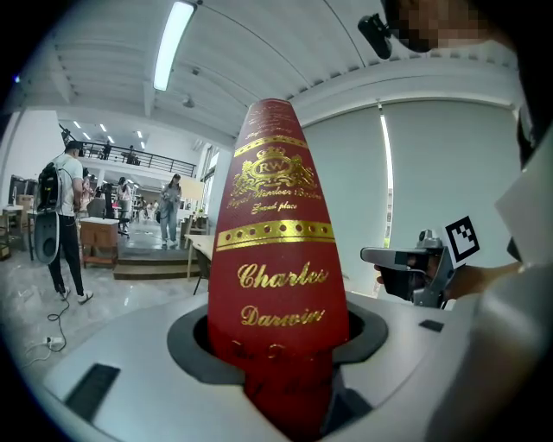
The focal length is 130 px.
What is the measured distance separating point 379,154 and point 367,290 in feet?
4.42

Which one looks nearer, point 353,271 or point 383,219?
point 383,219

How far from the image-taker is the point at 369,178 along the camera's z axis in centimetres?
110.0

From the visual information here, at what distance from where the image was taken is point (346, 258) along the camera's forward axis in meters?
1.22

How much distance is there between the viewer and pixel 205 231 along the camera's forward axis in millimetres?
2830

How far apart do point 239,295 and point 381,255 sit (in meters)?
0.21

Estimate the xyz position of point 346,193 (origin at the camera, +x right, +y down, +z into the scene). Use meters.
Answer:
(0.704, -0.294, 1.258)

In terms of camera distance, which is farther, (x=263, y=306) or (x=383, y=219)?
(x=383, y=219)

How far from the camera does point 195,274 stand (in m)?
1.95

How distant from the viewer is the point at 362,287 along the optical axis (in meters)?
1.08

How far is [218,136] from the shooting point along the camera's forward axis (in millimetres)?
2422

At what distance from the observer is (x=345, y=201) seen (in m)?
1.27

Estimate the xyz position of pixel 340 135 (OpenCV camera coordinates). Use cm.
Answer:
(73.0, -102.0, 130.2)

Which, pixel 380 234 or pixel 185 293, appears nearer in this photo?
pixel 380 234

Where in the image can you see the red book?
(277,260)

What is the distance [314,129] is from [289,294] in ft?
6.70

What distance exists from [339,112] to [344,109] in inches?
3.25

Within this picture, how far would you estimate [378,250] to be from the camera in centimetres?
17.3
